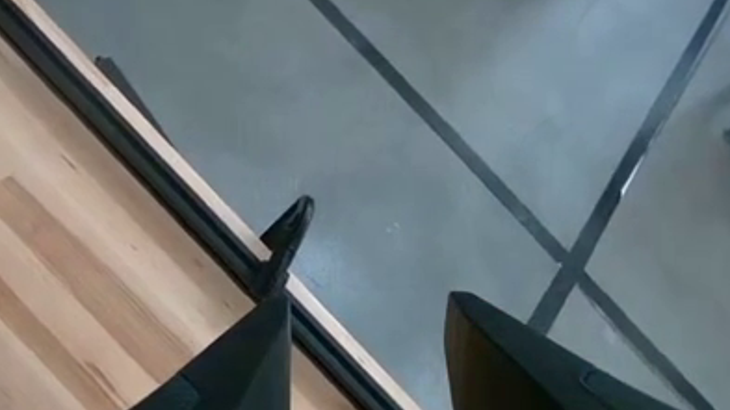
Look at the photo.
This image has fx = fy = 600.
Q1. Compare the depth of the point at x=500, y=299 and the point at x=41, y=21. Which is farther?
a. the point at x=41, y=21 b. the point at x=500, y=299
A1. b

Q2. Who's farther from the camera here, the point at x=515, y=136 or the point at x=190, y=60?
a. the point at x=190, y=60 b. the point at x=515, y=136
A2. b

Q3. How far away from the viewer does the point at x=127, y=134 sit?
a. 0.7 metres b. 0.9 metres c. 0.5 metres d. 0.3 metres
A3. c

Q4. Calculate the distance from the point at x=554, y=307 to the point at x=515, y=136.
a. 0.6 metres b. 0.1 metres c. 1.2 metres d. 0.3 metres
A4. a

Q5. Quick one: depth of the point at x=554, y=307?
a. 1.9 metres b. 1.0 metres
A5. a

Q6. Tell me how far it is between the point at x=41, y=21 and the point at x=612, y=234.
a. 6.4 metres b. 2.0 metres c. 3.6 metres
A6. b

